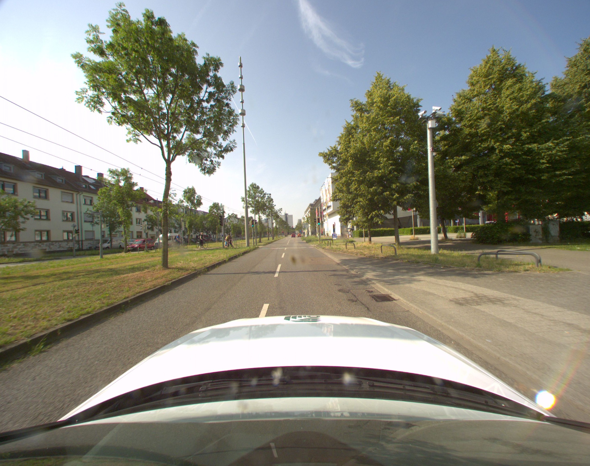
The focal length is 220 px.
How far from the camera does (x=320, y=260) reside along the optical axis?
12.1 meters

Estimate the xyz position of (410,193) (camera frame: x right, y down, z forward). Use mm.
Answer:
(7081, -2416, 13988)

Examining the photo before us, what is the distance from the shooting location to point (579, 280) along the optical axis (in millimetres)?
5338

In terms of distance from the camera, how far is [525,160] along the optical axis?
13116mm

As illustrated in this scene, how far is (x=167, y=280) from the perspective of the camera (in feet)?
22.2

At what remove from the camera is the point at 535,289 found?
4.90 meters

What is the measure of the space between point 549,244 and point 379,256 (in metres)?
10.1

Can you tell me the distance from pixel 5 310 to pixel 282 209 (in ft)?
149

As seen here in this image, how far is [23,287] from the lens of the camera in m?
7.00

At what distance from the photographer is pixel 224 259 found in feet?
39.3

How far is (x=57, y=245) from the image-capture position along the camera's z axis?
113 ft

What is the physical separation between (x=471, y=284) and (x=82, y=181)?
2408 inches

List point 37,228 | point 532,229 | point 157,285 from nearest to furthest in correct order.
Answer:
1. point 157,285
2. point 532,229
3. point 37,228

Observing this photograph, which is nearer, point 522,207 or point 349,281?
point 349,281

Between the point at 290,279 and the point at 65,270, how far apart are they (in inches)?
457

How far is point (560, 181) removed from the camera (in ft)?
43.9

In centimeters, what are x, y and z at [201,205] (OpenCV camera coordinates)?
(-1596, -430, 3608)

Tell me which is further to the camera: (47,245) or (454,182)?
(47,245)

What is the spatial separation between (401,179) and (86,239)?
5194 cm

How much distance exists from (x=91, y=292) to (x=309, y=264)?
7693 millimetres

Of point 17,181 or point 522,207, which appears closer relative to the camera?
point 522,207

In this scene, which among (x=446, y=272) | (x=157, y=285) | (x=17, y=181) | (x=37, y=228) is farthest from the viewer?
(x=37, y=228)

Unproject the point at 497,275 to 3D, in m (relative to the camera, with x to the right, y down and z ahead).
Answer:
(5.66, 1.23, 6.29)
